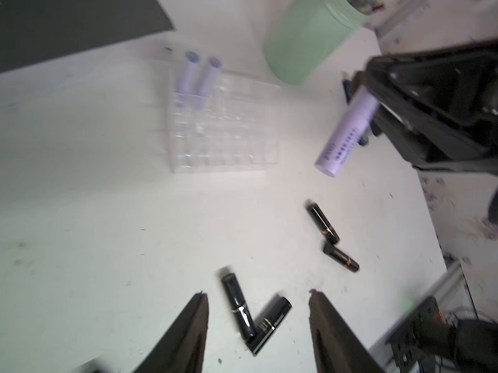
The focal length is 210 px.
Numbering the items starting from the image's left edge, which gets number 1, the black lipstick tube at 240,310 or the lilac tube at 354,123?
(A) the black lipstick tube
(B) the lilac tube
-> A
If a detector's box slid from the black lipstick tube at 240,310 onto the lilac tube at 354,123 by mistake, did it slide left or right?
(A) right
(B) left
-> A
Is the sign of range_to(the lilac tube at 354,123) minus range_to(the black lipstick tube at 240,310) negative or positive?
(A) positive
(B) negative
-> B
